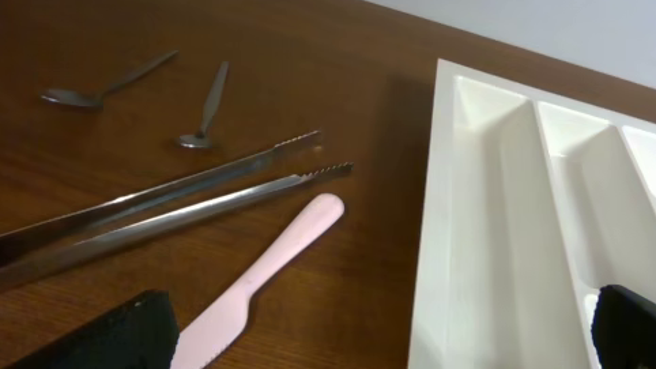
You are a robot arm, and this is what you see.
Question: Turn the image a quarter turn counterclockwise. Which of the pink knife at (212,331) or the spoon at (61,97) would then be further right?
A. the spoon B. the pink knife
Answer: B. the pink knife

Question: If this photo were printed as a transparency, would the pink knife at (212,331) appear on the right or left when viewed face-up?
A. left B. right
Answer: A. left

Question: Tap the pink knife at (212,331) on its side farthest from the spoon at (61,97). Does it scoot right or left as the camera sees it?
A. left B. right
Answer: A. left

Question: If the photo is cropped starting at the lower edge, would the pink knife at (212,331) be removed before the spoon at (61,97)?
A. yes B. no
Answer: A. yes

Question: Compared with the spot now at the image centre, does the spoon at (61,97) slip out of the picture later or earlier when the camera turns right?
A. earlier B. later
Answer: A. earlier

